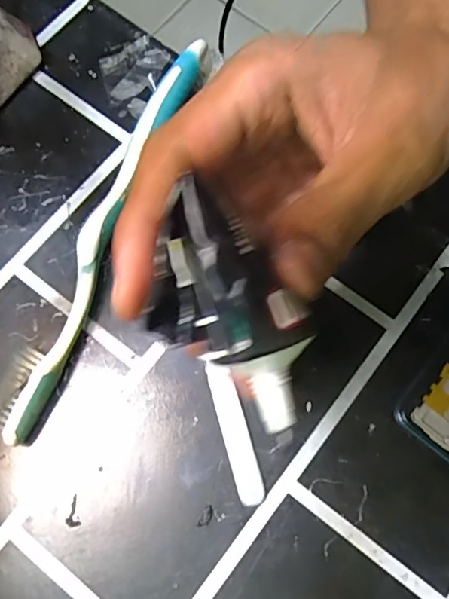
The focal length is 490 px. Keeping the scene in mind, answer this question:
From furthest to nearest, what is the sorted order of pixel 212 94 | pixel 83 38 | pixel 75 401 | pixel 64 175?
1. pixel 83 38
2. pixel 64 175
3. pixel 75 401
4. pixel 212 94

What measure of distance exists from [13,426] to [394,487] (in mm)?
143

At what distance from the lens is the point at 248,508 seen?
0.176 metres

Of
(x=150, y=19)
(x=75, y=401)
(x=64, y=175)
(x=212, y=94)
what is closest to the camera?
(x=212, y=94)

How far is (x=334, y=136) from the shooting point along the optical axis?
148 millimetres

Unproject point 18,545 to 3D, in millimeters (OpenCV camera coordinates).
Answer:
(-75, 90, 173)

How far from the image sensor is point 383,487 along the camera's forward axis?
0.179 meters

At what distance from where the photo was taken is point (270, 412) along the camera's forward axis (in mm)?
118

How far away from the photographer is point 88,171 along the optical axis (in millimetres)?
219

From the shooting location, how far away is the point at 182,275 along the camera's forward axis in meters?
0.108

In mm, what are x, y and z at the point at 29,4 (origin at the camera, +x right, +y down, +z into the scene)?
(-93, -141, 242)

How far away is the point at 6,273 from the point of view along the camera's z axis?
20.5 centimetres

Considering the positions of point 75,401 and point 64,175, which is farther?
point 64,175

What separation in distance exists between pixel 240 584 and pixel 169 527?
3.2 centimetres

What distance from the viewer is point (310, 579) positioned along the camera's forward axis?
0.557ft

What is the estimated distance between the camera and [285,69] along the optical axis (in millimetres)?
138

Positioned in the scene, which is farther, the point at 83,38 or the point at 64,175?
the point at 83,38

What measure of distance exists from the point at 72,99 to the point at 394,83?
151 millimetres

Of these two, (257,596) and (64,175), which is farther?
(64,175)

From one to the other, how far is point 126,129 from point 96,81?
0.030m

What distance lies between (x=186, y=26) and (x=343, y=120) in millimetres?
1324

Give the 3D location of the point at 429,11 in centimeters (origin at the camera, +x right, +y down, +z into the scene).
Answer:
(7.5, -10.5, 18.6)

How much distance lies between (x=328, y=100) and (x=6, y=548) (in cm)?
18.6
